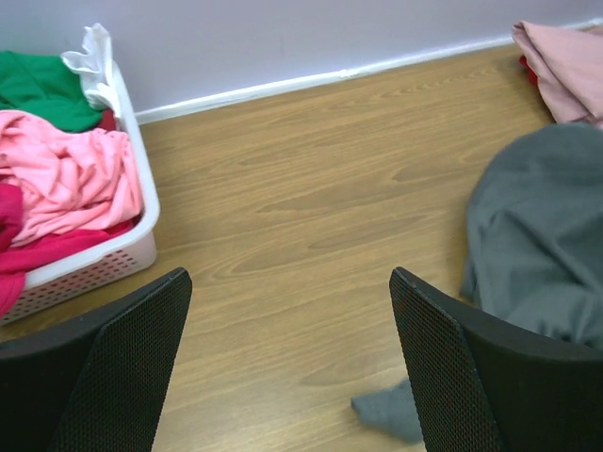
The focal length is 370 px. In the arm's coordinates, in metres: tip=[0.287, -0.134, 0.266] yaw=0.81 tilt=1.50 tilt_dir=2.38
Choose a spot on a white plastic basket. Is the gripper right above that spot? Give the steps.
White plastic basket: at (97, 270)
Spot straight below the gripper: (309, 403)
Gap right in the picture ≈ -0.219 m
Gap up in the picture ≈ 0.119 m
Picture right, in the arm's axes = (cos(yaw), sin(yaw)) = (cos(0.81), sin(0.81)) = (0.689, 0.724)
Picture up, in the arm's axes = (-sin(yaw), cos(yaw)) = (-0.724, 0.689)
Move = gap right × picture right + gap up × picture up = -0.219 × (0.689, 0.724) + 0.119 × (-0.724, 0.689) = (-0.237, -0.077) m
Target = tip + move = (0.287, -0.134) + (-0.237, -0.077) = (0.050, -0.211) m
Distance to move = √((-0.237)² + (-0.077)²) = 0.249 m
Lined up (within 0.02 m)? 0.249 ≥ 0.02, so no
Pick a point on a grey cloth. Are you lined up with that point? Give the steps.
Grey cloth: at (534, 207)
Spot straight below the gripper: (309, 403)
Gap right in the picture ≈ 0.264 m
Gap up in the picture ≈ 0.197 m
Picture right, in the arm's axes = (cos(yaw), sin(yaw)) = (cos(0.81), sin(0.81)) = (0.689, 0.724)
Picture up, in the arm's axes = (-sin(yaw), cos(yaw)) = (-0.724, 0.689)
Move = gap right × picture right + gap up × picture up = 0.264 × (0.689, 0.724) + 0.197 × (-0.724, 0.689) = (0.039, 0.327) m
Target = tip + move = (0.287, -0.134) + (0.039, 0.327) = (0.326, 0.193) m
Distance to move = √(0.039² + 0.327²) = 0.329 m
Lined up (within 0.02 m)? 0.329 ≥ 0.02, so no
